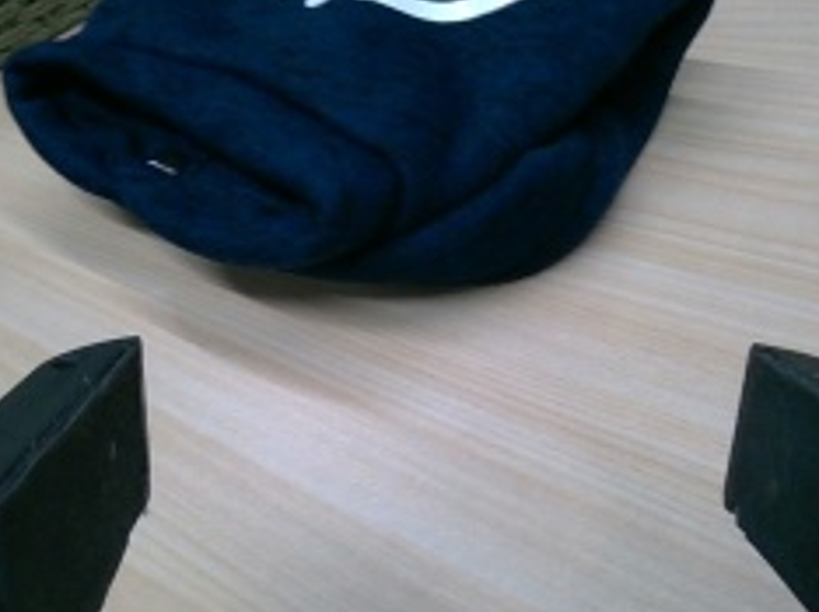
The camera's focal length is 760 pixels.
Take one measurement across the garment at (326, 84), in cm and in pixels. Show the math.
Actual size: about 20.5 cm
Opposite edges: (28, 45), (653, 128)
Size in the image = sqrt((653 - 28)^2 + (128 - 45)^2) = 630 px
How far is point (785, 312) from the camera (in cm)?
18.2
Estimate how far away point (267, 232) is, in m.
0.19
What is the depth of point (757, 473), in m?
0.09
